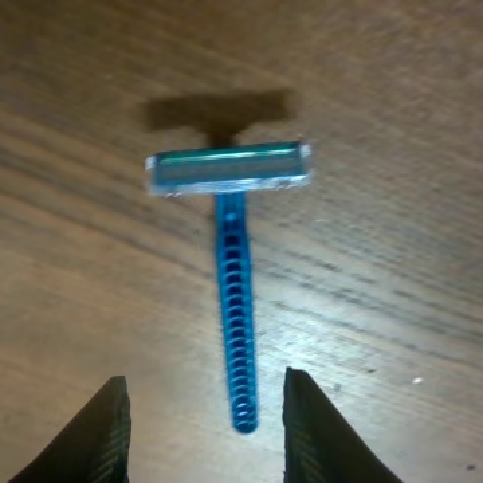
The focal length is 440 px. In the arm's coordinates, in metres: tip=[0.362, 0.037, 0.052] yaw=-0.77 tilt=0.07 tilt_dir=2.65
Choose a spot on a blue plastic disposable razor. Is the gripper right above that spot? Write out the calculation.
Blue plastic disposable razor: at (234, 295)
Going straight down, the gripper lands at: (202, 266)
Gap right in the image ≈ 0.011 m
Gap up in the image ≈ -0.006 m
Image right, in the arm's axes = (cos(yaw), sin(yaw)) = (cos(-0.77), sin(-0.77)) = (0.718, -0.696)
Image up, in the arm's axes = (-sin(yaw), cos(yaw)) = (0.696, 0.718)
Move = gap right × image right + gap up × image up = 0.011 × (0.718, -0.696) + (-0.006) × (0.696, 0.718) = (0.004, -0.012) m
Target = tip + move = (0.362, 0.037) + (0.004, -0.012) = (0.366, 0.025) m
Distance to move = √(0.004² + (-0.012)²) = 0.013 m
Lined up (within 0.02 m)? 0.013 < 0.02, so yes
